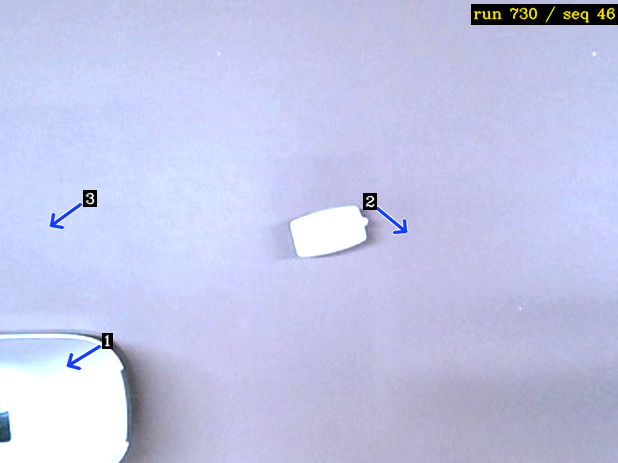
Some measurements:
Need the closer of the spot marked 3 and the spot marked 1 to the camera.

The spot marked 1.

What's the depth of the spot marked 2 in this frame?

60.2 cm.

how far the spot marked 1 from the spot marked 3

15.6 cm.

